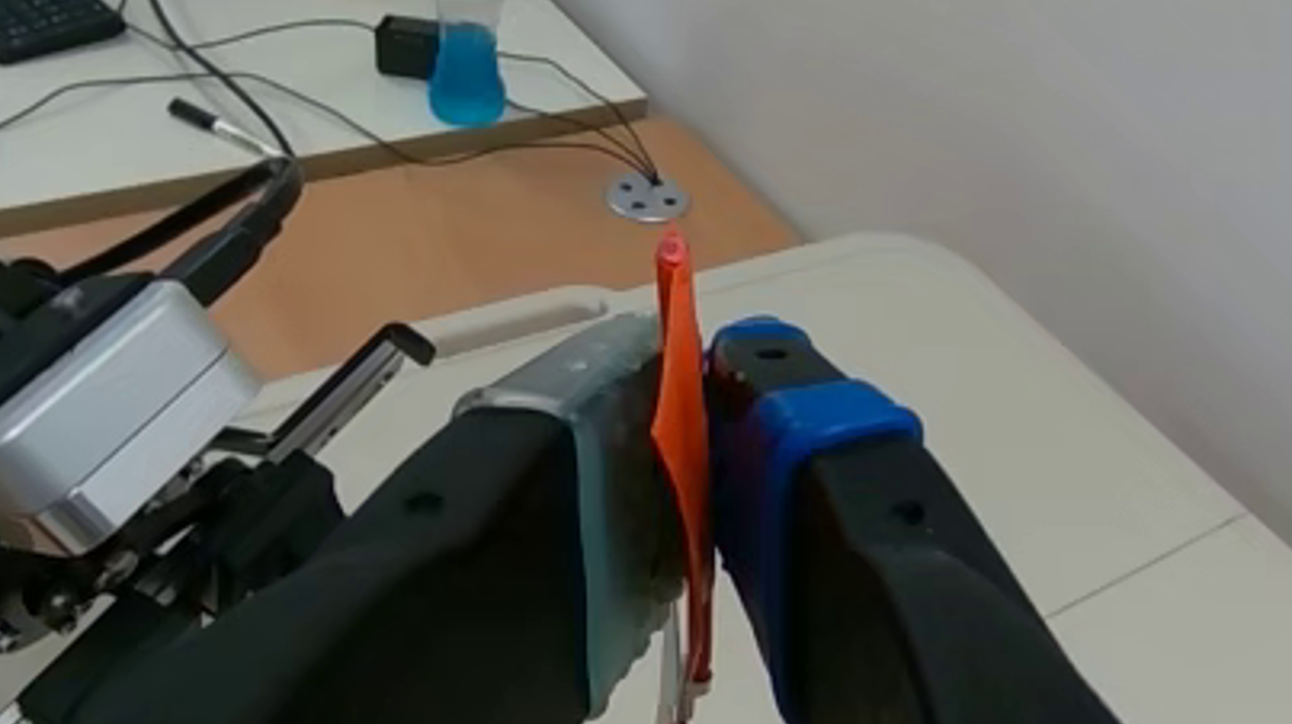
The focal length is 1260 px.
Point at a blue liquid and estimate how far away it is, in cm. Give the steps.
Pixel: (466, 91)
Edge pixels: (468, 24), (468, 126)
Span in the image = 126 − 24 = 102 px
True span ≈ 9.1 cm
Depth = focal length × true span ÷ span in the image = 1260 × 9.1 ÷ 102 = 112.4 cm
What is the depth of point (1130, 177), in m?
0.799
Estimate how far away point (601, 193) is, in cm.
110.6
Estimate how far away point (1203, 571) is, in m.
0.594
